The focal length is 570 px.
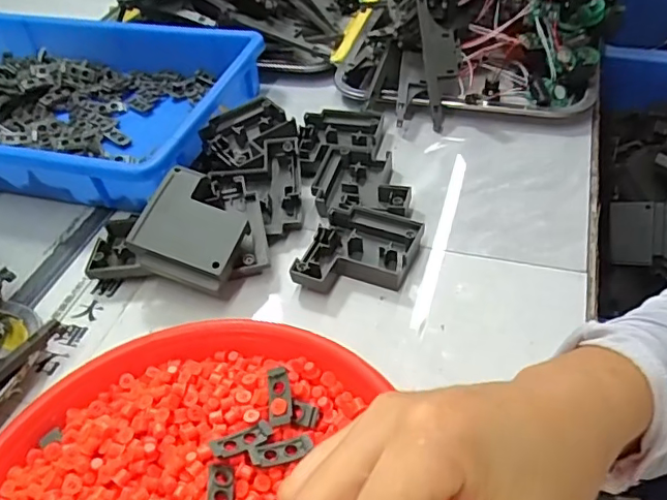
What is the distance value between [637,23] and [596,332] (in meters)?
1.152

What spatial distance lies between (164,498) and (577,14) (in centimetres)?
57.4

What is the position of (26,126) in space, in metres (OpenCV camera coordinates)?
(-0.308, -0.124, 0.588)

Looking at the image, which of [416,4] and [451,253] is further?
[416,4]

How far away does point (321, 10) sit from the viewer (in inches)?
27.20

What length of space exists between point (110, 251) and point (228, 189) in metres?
0.105

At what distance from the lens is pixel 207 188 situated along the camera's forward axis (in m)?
0.449

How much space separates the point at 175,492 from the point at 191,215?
0.194 m

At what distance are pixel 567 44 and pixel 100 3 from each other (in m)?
0.631

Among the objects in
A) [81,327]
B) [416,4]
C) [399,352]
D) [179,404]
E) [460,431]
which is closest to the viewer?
[460,431]

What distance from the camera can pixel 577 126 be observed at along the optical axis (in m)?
0.539

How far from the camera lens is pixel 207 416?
1.101ft

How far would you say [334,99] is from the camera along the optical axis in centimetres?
61.1

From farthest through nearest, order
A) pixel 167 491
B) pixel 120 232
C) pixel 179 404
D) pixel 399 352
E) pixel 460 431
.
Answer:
pixel 120 232
pixel 399 352
pixel 179 404
pixel 167 491
pixel 460 431

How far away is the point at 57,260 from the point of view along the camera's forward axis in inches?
19.03

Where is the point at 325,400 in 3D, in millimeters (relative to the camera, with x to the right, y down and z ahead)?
(-5, 90, 345)

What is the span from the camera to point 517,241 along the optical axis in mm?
442

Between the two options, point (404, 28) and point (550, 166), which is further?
point (404, 28)

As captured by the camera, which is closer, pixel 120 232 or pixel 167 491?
pixel 167 491

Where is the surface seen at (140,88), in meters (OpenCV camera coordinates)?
(-0.217, -0.182, 0.653)

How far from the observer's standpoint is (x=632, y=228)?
2.170 ft

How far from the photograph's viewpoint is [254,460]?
310mm

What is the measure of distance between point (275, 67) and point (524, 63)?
0.884 ft
